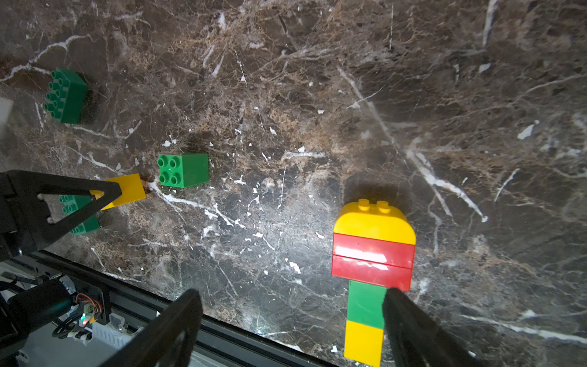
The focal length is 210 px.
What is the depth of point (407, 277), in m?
0.166
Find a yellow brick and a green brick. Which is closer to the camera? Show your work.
Yellow brick: pixel (363, 338), depth: about 18.7 cm
Green brick: pixel (182, 170), depth: about 21.2 cm
Depths: 18.7 < 21.2
Closer to the camera: yellow brick
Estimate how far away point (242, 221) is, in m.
0.245
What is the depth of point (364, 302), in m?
0.182
